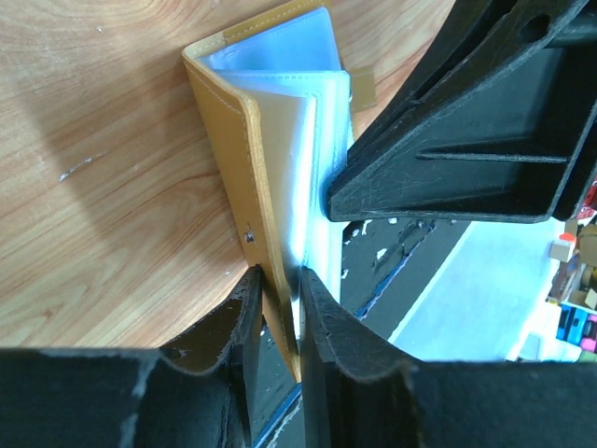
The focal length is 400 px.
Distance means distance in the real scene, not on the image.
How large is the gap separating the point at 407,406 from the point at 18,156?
135 millimetres

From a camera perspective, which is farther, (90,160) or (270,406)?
(270,406)

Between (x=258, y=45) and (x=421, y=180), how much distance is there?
88 mm

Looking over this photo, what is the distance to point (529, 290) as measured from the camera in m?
0.703

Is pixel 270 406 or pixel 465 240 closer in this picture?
pixel 270 406

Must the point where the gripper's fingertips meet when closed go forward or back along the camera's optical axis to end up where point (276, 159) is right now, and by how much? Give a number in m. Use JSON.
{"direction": "back", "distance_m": 0.022}

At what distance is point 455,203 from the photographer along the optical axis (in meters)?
0.149

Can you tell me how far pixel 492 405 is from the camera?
1.27 inches

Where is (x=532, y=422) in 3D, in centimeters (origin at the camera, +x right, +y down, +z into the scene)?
(1.8, 1.5, 3.1)

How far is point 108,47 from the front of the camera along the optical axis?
0.436 feet

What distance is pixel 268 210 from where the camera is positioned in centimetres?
12.5

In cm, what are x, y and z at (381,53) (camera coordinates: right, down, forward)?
(5.0, -10.2, 24.4)

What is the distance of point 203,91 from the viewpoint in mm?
135

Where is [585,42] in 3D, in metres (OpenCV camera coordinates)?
(0.082, -0.052, 0.118)

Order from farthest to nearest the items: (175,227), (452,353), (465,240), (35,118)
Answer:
1. (452,353)
2. (465,240)
3. (175,227)
4. (35,118)

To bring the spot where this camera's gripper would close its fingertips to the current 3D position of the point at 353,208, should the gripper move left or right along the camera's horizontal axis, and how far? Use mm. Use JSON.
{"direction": "right", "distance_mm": 25}

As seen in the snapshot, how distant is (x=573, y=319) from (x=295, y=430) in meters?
4.184

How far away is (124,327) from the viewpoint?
160 mm

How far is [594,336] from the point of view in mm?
3482

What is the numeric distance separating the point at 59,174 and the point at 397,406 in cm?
13.3

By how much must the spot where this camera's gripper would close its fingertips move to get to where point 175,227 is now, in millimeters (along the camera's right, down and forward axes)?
(-45, -18, 18)

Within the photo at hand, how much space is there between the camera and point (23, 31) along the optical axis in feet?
0.377

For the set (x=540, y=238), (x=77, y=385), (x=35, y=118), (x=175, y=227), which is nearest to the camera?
(x=77, y=385)

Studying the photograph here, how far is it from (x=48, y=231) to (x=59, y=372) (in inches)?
4.70

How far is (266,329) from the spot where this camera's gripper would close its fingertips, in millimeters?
86

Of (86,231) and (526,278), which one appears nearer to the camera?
(86,231)

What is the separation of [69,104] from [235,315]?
91 mm
